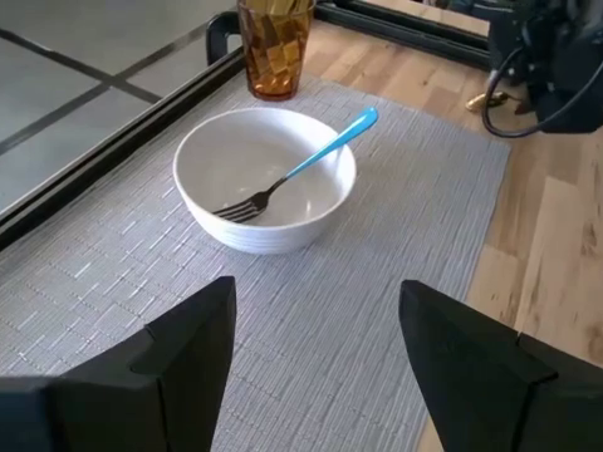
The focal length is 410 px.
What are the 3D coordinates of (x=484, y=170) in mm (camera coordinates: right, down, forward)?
(224, -69, 506)

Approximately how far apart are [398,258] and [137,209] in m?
0.27

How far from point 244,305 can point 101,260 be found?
141 mm

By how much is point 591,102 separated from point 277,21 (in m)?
0.34

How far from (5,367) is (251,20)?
44.2cm

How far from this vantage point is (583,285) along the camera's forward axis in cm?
39.9

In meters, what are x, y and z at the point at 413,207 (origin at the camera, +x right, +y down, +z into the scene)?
(0.123, -0.020, 0.451)

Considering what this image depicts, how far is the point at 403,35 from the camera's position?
72.5cm

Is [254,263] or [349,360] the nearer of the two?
[349,360]

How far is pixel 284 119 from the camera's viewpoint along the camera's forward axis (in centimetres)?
41.3

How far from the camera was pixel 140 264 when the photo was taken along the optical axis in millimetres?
369

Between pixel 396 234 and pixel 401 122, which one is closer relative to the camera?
pixel 396 234

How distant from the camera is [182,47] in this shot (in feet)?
9.37

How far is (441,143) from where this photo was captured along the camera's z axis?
1.759 feet

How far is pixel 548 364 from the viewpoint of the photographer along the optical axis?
0.06 meters

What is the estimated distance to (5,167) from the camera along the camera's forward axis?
187.9 centimetres

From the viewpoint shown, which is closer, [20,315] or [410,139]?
[20,315]

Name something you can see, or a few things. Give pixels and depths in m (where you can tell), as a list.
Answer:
- grey placemat (111, 289): 0.349 m
- blue-handled fork (299, 170)
- white bowl (265, 176): 0.442 m
